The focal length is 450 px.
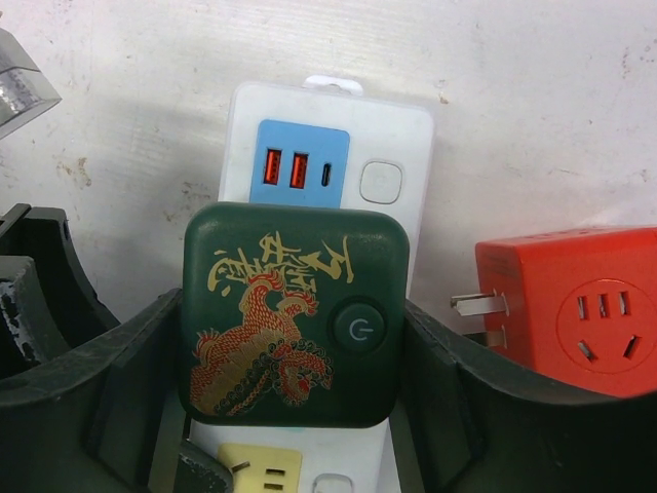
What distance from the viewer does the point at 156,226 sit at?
22.1 centimetres

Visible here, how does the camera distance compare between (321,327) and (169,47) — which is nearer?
(321,327)

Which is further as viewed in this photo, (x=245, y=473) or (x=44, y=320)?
(x=245, y=473)

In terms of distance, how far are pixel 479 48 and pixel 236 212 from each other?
16.0cm

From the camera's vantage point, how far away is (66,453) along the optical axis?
2.40 inches

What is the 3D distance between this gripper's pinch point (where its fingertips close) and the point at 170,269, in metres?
0.098

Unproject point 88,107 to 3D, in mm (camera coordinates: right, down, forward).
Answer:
(-125, -72, 221)

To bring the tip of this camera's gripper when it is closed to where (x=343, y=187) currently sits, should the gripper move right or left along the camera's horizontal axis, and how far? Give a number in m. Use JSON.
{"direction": "right", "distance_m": 0.019}

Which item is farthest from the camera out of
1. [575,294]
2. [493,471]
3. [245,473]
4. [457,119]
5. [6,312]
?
[457,119]

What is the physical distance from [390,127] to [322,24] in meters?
0.079

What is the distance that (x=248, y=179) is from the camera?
0.164 meters

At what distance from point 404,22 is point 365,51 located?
2.2cm

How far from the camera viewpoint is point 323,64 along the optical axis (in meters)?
0.213

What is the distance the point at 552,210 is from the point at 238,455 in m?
0.173

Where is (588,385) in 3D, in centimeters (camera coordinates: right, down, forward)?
(8.5, 4.6, 15.1)

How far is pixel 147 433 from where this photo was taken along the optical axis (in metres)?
0.095

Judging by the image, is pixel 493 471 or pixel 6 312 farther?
pixel 6 312

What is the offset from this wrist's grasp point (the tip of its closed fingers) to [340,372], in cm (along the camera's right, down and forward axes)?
(1.7, 1.3, -3.8)

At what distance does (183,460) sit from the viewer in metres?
0.158

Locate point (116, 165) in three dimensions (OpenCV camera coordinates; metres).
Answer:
(-0.109, -0.042, 0.221)

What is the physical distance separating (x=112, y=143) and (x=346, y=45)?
127mm

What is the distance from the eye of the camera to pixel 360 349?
0.110m

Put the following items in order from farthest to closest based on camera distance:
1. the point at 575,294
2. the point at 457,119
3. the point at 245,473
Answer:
1. the point at 457,119
2. the point at 245,473
3. the point at 575,294

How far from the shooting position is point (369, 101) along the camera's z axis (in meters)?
0.168

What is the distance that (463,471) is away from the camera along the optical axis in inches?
2.96

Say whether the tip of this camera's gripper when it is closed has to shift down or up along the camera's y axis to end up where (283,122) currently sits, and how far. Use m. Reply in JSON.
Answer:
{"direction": "up", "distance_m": 0.063}
